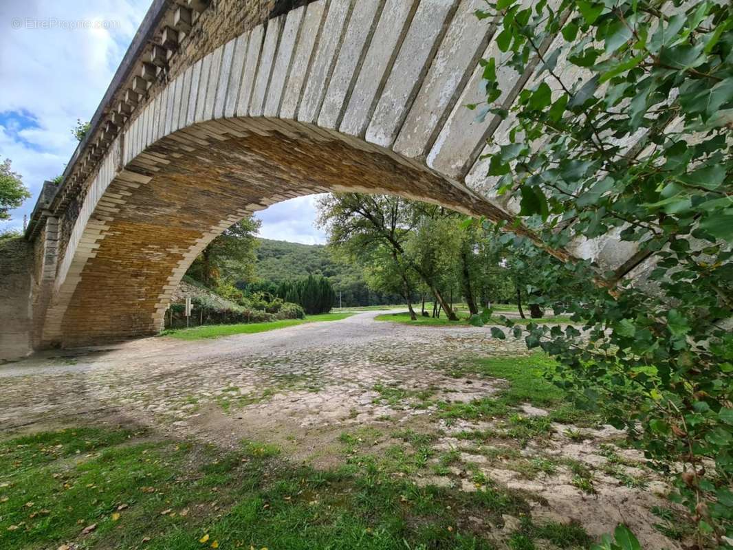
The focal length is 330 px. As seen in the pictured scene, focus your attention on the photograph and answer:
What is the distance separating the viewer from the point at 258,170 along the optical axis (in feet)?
19.0

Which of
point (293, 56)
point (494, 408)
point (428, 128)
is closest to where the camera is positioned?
point (428, 128)

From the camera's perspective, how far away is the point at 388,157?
311 cm

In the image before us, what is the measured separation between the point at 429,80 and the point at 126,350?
11.9m

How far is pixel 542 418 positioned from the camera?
3.57 metres

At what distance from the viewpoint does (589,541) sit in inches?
71.7

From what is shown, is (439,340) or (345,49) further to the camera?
(439,340)

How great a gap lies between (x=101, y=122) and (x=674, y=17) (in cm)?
875

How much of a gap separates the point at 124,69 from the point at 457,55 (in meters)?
6.24

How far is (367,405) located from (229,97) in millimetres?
3926

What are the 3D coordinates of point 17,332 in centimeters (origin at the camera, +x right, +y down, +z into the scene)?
(-1173, 193, 1100)

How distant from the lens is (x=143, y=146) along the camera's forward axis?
16.9ft

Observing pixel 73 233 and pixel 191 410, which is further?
pixel 73 233

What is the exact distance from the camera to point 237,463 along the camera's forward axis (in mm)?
2871

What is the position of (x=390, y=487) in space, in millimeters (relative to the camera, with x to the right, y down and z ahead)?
(179, 1564, 2404)

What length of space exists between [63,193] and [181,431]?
959 cm

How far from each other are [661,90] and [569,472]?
9.35 ft

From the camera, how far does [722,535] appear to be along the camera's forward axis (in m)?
1.04

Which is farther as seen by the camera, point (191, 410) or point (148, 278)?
point (148, 278)

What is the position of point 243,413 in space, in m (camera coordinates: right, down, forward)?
(-1.57, 1.77, 4.17)

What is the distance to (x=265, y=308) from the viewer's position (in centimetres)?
2548

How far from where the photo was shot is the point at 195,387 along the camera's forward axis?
5523mm

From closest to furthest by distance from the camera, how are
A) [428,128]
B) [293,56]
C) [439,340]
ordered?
[428,128], [293,56], [439,340]
